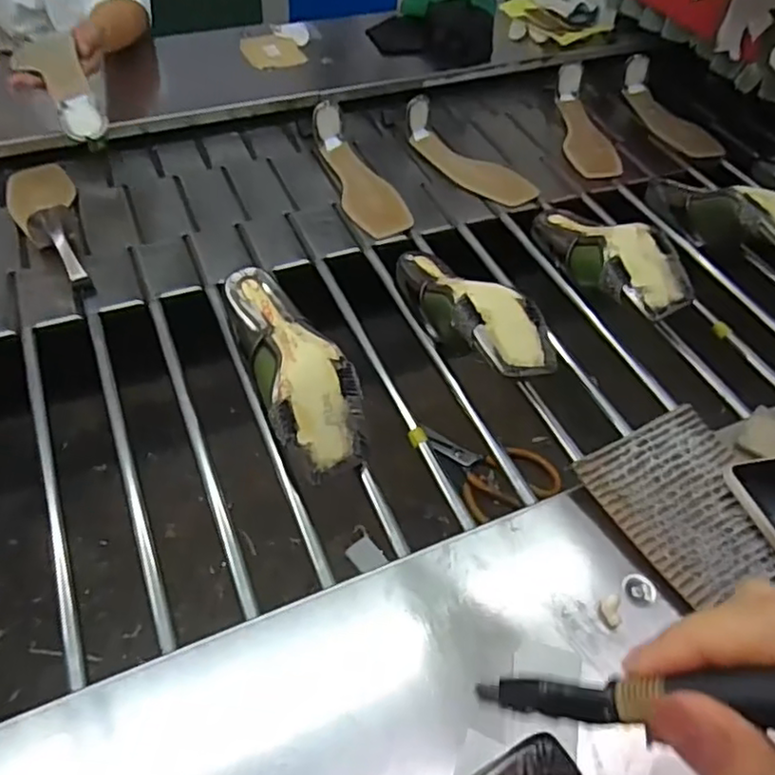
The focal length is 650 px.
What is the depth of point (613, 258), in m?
0.687
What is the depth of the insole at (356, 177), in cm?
84.3
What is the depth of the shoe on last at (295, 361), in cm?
62.3
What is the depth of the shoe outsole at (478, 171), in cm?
88.7
